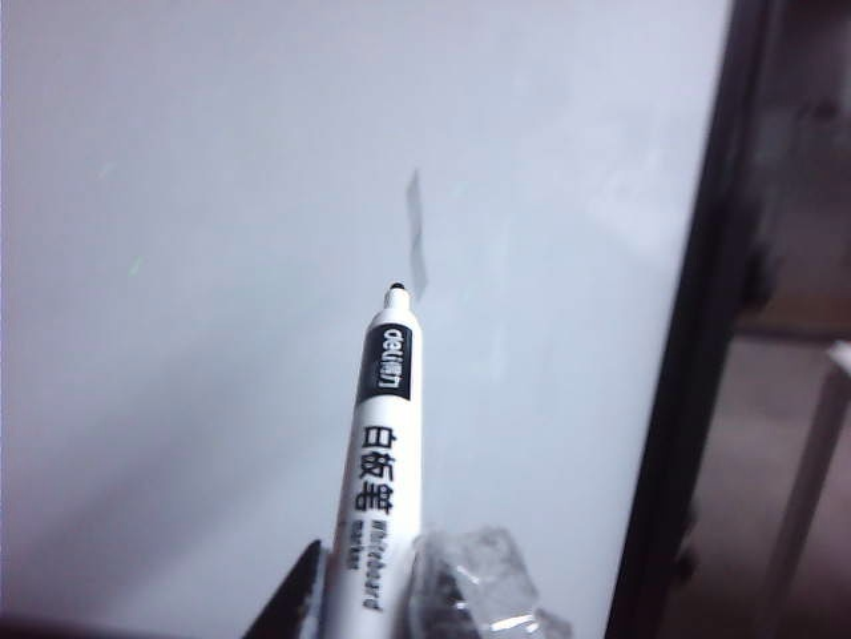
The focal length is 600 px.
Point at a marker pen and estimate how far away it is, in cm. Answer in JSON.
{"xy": [370, 559], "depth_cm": 8.8}
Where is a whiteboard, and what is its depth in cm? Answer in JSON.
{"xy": [210, 159], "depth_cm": 40.3}
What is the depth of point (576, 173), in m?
0.382
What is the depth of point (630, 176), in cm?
37.9
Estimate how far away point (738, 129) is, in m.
0.355
